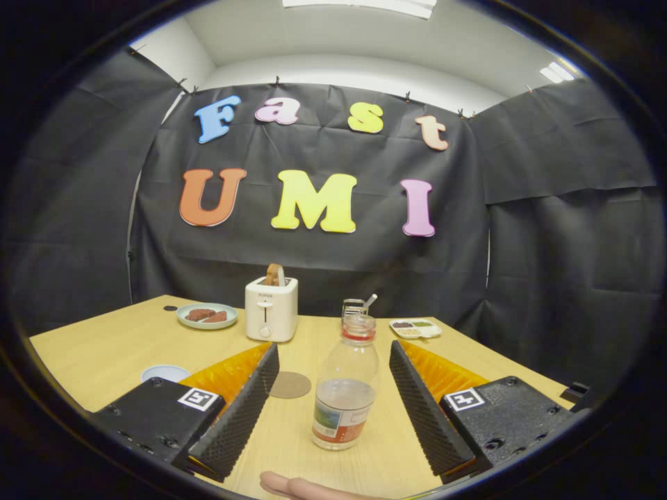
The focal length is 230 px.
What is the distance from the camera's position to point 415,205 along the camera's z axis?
94.7 cm

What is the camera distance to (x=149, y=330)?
1.357ft

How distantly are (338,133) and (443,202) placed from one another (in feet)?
2.045

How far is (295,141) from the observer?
928 mm

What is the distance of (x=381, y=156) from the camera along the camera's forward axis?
0.973 m

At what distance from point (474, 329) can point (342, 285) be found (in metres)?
0.769

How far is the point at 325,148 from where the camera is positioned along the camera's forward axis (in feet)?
3.097

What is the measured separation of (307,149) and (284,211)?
0.353m

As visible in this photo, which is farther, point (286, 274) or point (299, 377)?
point (286, 274)

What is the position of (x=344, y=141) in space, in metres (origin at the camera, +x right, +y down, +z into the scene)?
(0.050, -0.586, 0.956)

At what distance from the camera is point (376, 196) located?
0.940 metres

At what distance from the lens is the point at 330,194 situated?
0.921 meters

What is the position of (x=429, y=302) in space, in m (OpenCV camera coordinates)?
(0.428, 0.264, 0.925)

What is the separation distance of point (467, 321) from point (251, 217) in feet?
3.782

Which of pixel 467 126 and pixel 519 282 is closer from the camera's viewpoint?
pixel 519 282

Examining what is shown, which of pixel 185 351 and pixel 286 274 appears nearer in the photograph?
pixel 185 351

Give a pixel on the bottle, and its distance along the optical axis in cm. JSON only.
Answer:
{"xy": [344, 386], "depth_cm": 15.4}

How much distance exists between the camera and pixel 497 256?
3.012ft

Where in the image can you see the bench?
(106, 351)
